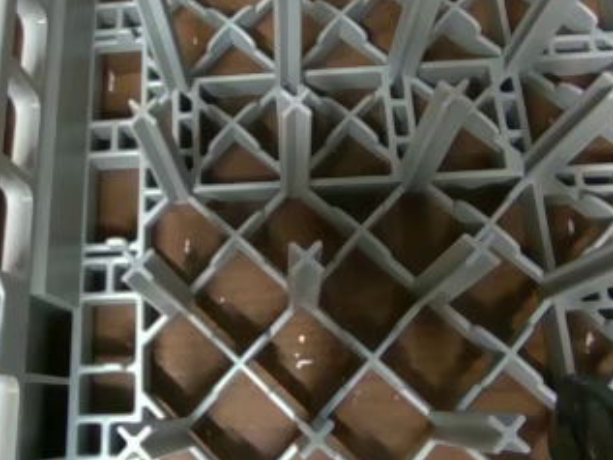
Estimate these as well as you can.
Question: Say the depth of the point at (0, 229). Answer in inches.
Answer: around 8.9in

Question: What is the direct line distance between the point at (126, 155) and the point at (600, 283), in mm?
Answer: around 202mm

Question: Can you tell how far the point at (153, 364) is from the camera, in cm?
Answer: around 27.2cm

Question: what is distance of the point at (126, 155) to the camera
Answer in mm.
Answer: around 287mm

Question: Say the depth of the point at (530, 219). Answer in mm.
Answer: around 288mm

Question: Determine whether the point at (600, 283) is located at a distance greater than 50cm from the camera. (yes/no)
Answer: no

